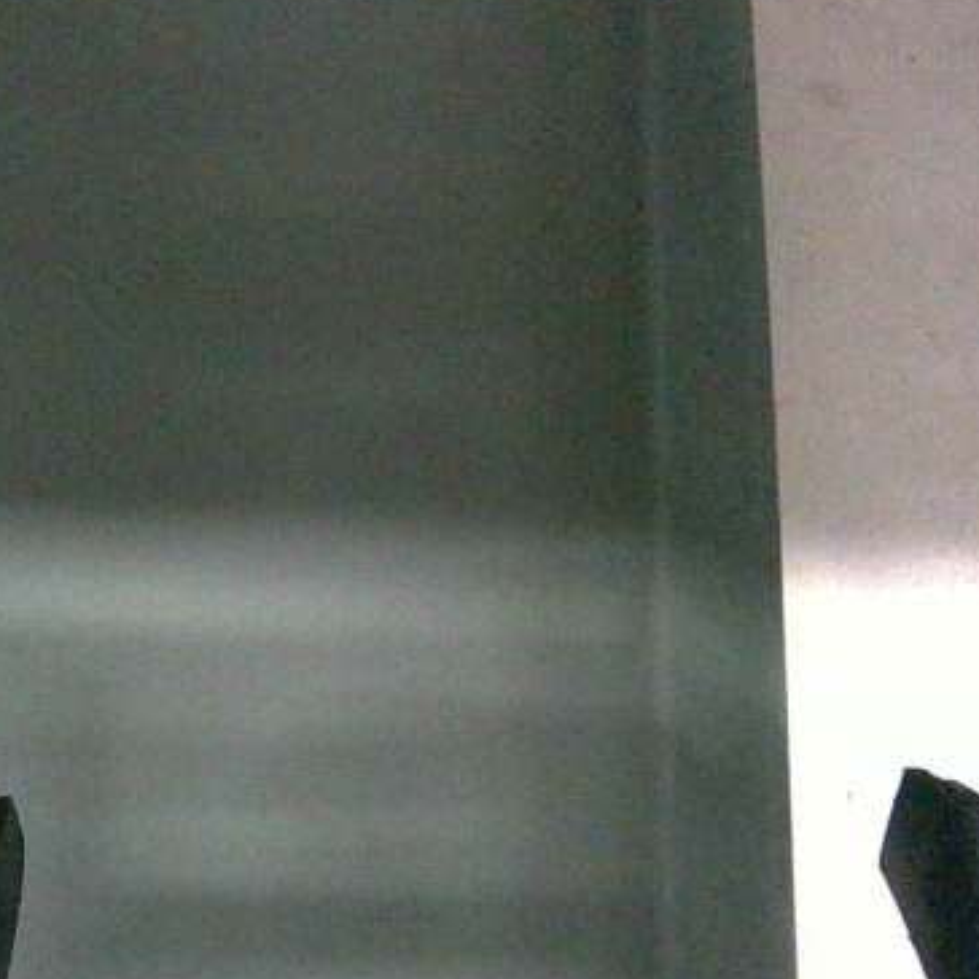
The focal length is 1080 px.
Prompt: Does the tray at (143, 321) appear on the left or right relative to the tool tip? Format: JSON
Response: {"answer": "left"}

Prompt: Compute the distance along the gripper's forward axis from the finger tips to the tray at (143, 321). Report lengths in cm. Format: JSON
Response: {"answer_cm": 6.1}

